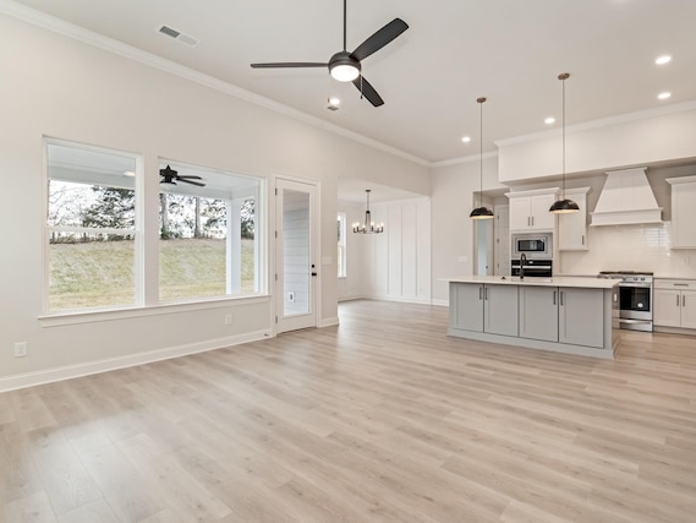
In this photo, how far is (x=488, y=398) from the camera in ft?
10.8

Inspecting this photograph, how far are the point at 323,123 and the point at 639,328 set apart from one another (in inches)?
253

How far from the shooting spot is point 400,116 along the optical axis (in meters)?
6.36

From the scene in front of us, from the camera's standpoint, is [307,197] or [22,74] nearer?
[22,74]

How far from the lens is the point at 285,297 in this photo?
604cm

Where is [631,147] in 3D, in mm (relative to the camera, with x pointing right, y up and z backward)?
(4781, 1916, -6219)

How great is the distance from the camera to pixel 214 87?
5013mm

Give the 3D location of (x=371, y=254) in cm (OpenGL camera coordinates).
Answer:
(68, 21, -1083)

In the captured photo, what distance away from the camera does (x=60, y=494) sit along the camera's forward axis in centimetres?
197

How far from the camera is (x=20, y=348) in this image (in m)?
3.56

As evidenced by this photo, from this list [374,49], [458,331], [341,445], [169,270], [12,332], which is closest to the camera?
[341,445]

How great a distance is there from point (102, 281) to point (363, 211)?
25.4 ft

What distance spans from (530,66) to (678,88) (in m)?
2.46

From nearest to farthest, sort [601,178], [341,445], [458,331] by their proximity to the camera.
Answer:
[341,445] → [458,331] → [601,178]

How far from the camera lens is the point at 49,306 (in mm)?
3773

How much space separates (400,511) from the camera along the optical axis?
6.00 feet

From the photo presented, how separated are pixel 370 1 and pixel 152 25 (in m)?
2.26

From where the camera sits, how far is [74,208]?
403 cm

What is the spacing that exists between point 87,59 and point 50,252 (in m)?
2.10

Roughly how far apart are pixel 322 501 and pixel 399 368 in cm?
238

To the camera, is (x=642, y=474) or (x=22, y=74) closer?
(x=642, y=474)

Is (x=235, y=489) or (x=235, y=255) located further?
(x=235, y=255)

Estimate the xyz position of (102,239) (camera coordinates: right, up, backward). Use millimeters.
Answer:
(-2792, 250, -4183)
